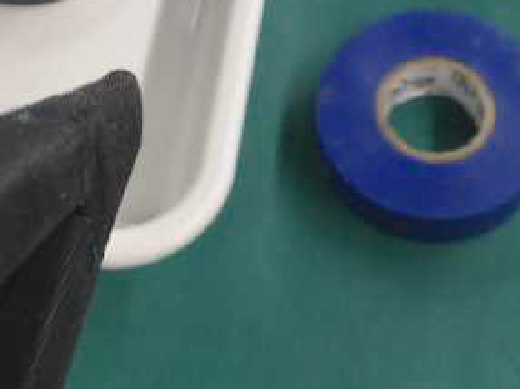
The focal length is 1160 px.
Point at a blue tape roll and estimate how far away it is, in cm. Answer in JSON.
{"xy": [428, 197], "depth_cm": 34.6}
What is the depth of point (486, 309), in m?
0.346
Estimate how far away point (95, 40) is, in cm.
39.1
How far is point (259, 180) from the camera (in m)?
0.368
